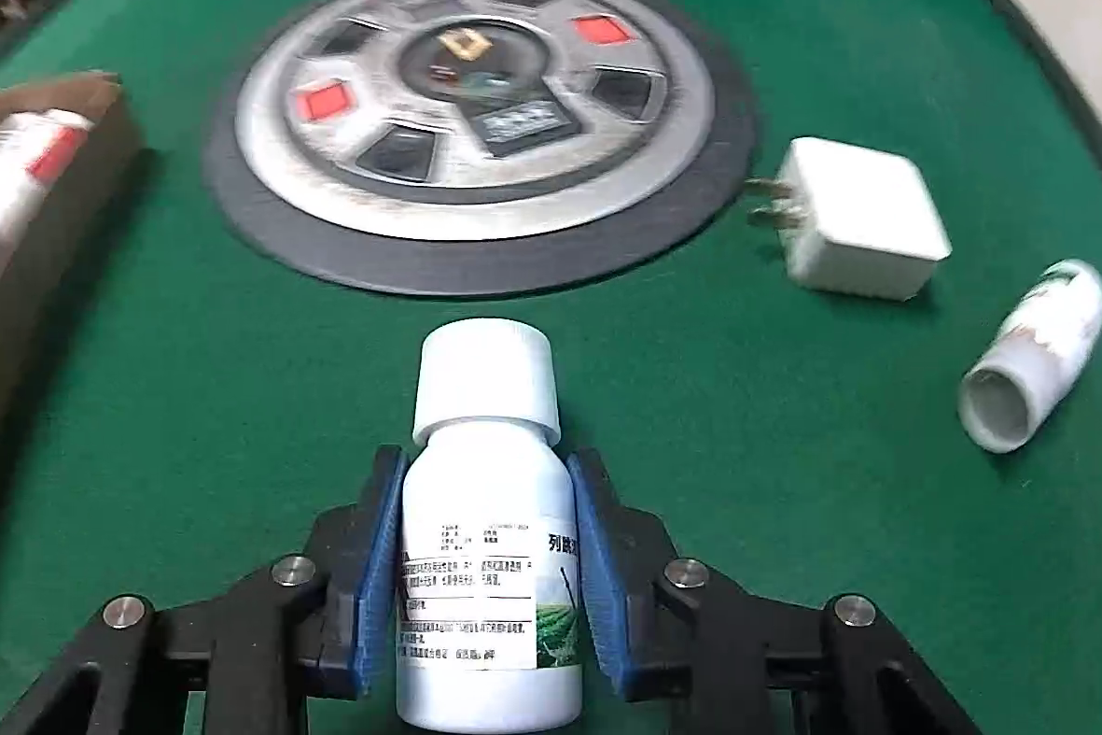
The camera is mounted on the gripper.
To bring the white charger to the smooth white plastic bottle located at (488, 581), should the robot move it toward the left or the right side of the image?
left
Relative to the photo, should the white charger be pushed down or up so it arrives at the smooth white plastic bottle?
down
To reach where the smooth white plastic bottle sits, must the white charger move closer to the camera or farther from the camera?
closer
